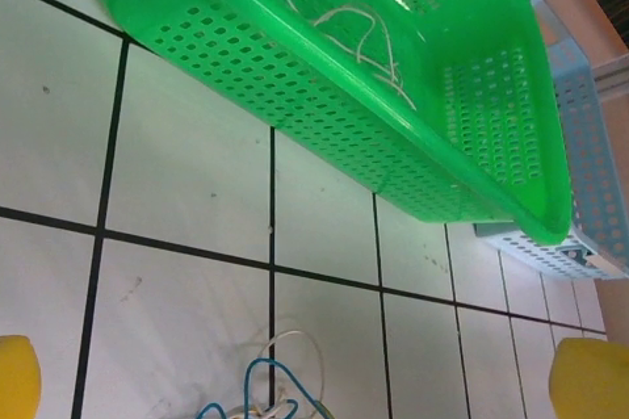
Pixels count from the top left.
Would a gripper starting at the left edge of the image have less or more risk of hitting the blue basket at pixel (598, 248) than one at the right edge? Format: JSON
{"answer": "less"}
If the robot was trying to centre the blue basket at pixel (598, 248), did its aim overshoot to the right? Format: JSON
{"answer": "no"}
